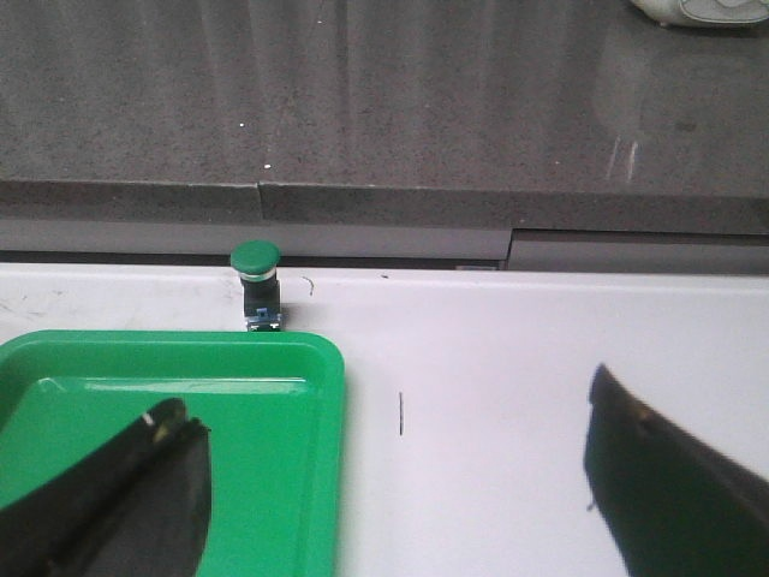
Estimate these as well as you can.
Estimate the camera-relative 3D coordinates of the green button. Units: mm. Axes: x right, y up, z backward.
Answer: [-97, 13, -457]
